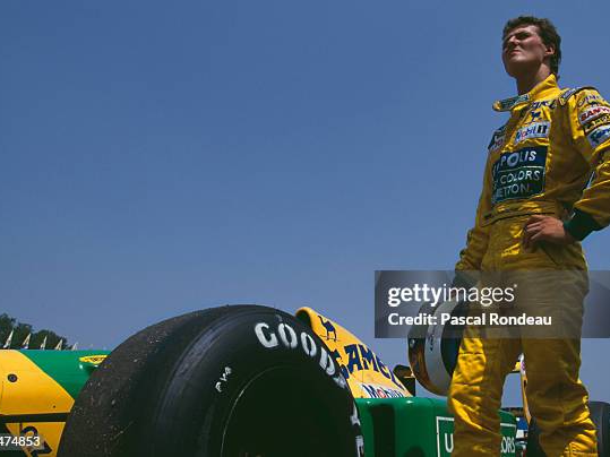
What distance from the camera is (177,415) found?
4.94 feet

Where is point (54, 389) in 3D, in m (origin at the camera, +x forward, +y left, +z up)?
(2.56, 0.95, -0.61)

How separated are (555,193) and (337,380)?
42.0 inches

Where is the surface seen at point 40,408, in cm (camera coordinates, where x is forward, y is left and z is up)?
(250, 98, -67)

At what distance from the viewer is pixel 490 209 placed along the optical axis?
2.62 metres

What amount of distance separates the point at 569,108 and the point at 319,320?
148 cm

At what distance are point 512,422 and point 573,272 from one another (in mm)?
1470

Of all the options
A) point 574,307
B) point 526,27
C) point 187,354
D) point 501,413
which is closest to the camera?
point 187,354

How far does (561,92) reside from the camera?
2.52 m

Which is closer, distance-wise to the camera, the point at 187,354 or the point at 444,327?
the point at 187,354

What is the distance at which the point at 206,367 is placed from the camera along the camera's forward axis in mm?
1601

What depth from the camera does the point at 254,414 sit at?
6.03ft

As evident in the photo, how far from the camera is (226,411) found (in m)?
1.62

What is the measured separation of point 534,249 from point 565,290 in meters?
0.17

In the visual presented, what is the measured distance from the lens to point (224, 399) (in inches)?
63.6

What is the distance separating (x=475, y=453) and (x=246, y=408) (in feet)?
2.89

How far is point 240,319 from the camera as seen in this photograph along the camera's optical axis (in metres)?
1.78

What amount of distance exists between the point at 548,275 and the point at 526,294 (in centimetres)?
10

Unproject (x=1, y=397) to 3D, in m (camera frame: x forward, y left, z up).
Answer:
(2.47, 1.11, -0.62)

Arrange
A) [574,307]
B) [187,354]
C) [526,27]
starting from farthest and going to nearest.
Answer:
1. [526,27]
2. [574,307]
3. [187,354]

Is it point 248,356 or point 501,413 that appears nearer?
point 248,356

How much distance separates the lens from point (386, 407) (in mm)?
2577
